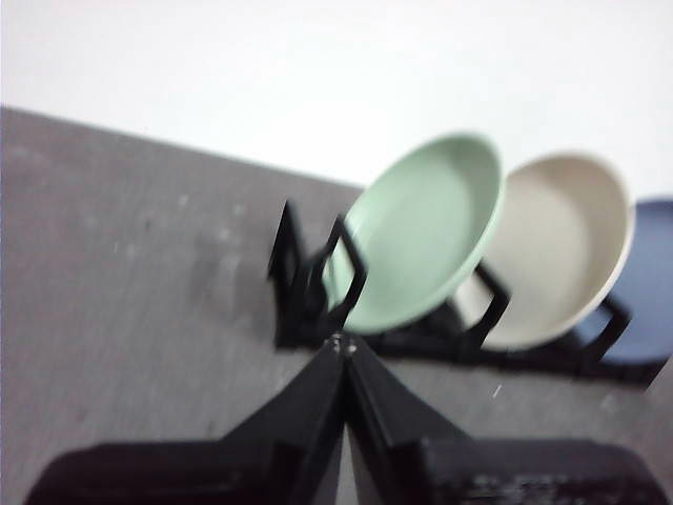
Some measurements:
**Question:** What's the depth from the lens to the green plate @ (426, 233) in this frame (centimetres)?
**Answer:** About 42.8 cm

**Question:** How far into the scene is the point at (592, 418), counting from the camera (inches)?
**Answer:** About 16.8 in

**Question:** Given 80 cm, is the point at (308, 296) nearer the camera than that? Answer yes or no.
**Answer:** Yes

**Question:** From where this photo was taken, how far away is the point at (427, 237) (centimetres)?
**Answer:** About 42.3 cm

